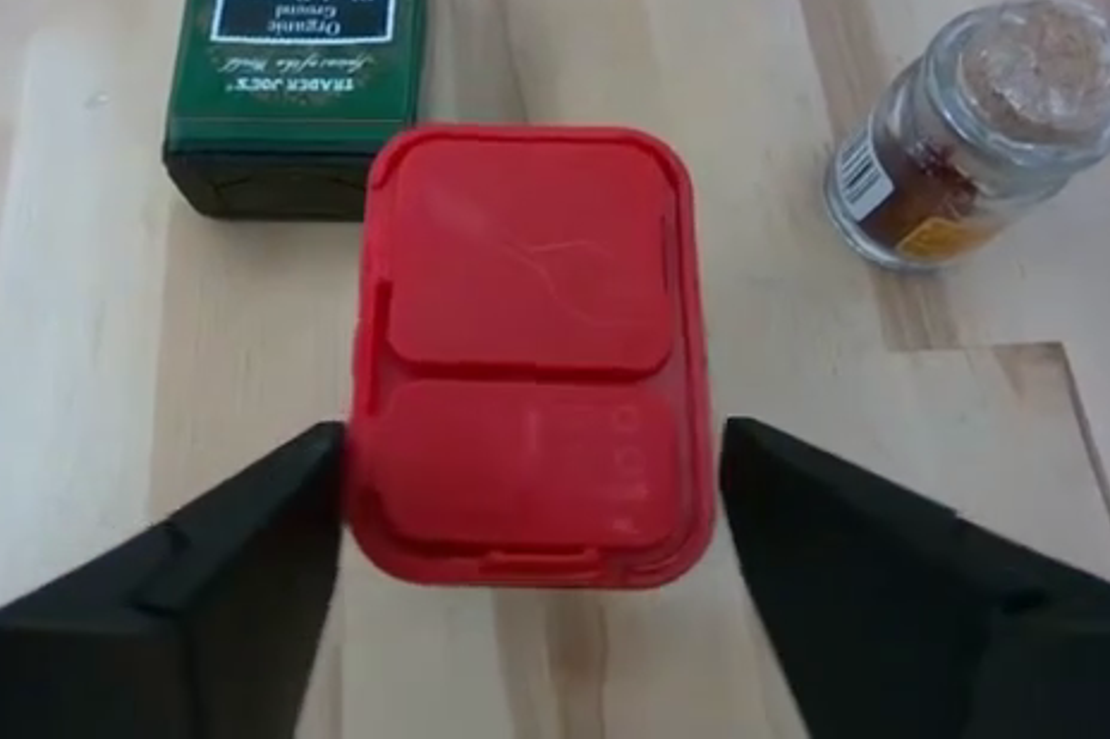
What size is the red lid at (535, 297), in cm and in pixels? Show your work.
Actual span ≈ 6.2 cm
Edges: (529, 585), (539, 131)
Span in pixels = √((539 − 529)² + (585 − 131)²) = 454 px
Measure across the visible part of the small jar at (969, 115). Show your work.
Actual span ≈ 3.7 cm
Edges: (926, 55), (1034, 204)
Span in pixels = √((1034 − 926)² + (204 − 55)²) = 184 px
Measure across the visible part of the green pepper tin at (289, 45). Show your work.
Actual span ≈ 5.6 cm
Edges: (183, 34), (421, 60)
Span in pixels = √((421 − 183)² + (60 − 34)²) = 239 px
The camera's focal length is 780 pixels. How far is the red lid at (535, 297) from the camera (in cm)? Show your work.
Distance from the camera = focal length × actual span ÷ span in pixels = 780 × 6.2 ÷ 454 = 10.7 cm
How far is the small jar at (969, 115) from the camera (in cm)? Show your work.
Distance from the camera = focal length × actual span ÷ span in pixels = 780 × 3.7 ÷ 184 = 15.7 cm
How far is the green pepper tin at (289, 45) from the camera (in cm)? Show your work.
Distance from the camera = focal length × actual span ÷ span in pixels = 780 × 5.6 ÷ 239 = 18.3 cm
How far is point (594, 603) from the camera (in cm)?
16.7
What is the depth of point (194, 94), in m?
0.175
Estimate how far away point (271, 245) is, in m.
0.195
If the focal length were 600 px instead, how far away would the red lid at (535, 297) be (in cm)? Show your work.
Distance from the camera = focal length × actual span ÷ span in pixels = 600 × 6.2 ÷ 454 = 8.2 cm
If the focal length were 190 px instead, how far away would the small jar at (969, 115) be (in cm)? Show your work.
Distance from the camera = focal length × actual span ÷ span in pixels = 190 × 3.7 ÷ 184 = 3.8 cm
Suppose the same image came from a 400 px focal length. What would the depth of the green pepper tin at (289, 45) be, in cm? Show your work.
Distance from the camera = focal length × actual span ÷ span in pixels = 400 × 5.6 ÷ 239 = 9.4 cm
